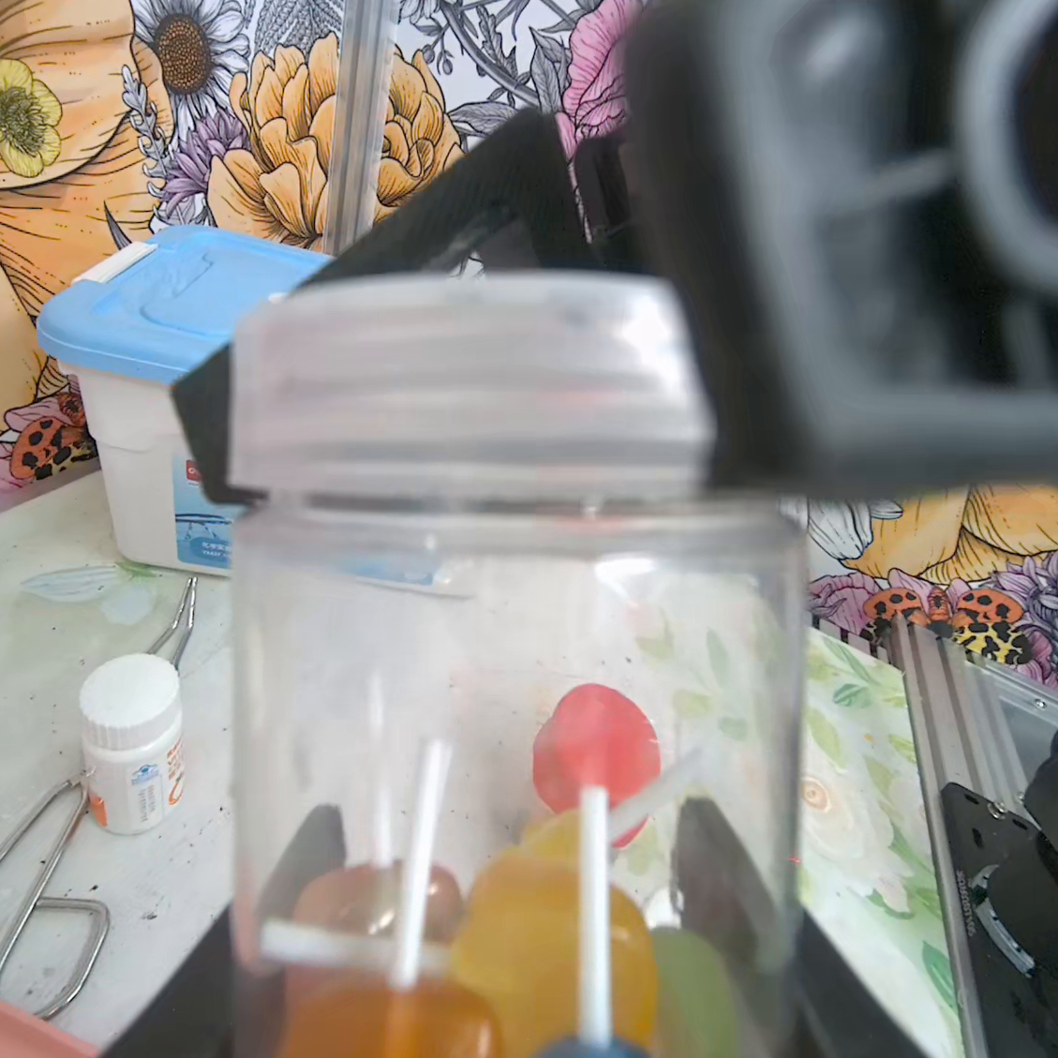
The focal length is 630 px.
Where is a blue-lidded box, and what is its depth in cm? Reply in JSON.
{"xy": [152, 308], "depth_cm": 41.0}
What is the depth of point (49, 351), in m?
0.361
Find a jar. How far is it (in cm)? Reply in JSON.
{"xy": [501, 586], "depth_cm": 5.6}
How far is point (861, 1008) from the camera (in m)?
0.061
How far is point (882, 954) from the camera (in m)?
0.384
